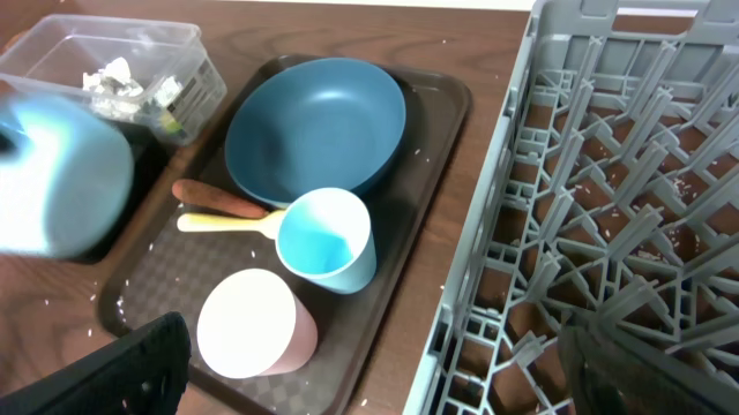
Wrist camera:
Compared with the jaws, is the carrot @ (213, 197) on the left or the right?
Left
What advance is still needed to bring the fingertips level with the carrot @ (213, 197)?
30.7 centimetres
